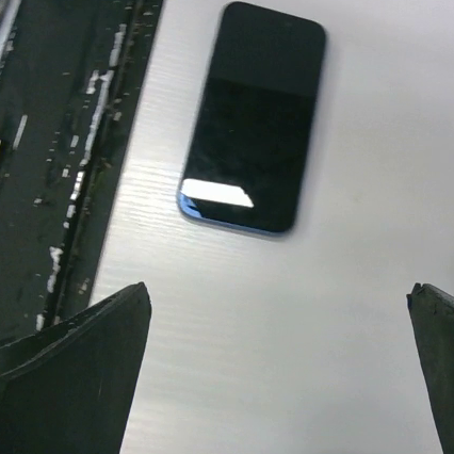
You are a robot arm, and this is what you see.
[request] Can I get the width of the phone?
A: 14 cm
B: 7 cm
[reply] B
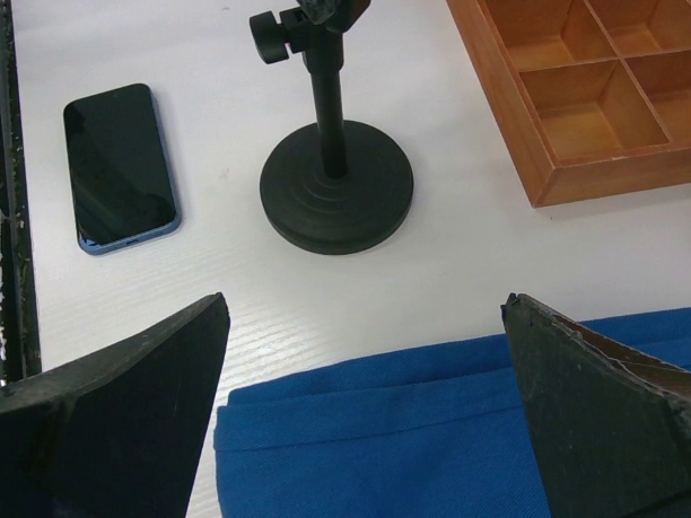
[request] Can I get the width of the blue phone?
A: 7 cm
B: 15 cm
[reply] A
